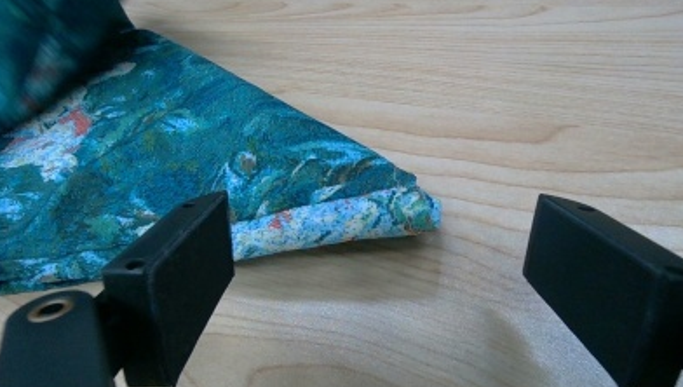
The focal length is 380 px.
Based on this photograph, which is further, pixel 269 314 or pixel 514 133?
pixel 514 133

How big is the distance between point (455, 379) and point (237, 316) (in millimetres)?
70

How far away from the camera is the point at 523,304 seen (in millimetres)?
112

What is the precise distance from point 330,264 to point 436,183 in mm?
51

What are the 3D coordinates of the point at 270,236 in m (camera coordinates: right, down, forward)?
(-0.022, 0.013, 0.119)

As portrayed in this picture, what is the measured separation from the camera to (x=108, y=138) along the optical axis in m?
0.168

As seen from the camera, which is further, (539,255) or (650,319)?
(539,255)

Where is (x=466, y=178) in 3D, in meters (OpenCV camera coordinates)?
(0.047, -0.006, 0.145)

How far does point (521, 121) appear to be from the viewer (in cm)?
15.9

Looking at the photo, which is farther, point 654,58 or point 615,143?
point 654,58

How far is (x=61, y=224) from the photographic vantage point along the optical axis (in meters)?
0.141

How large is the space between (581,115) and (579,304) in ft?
0.352

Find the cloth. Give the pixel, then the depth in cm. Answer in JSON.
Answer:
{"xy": [338, 201], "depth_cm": 11.6}

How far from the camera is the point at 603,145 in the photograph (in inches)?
5.64

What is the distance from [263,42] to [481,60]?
132mm

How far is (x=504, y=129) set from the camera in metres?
0.157

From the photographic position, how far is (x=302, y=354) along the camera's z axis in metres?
0.114

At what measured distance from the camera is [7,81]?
0.178m
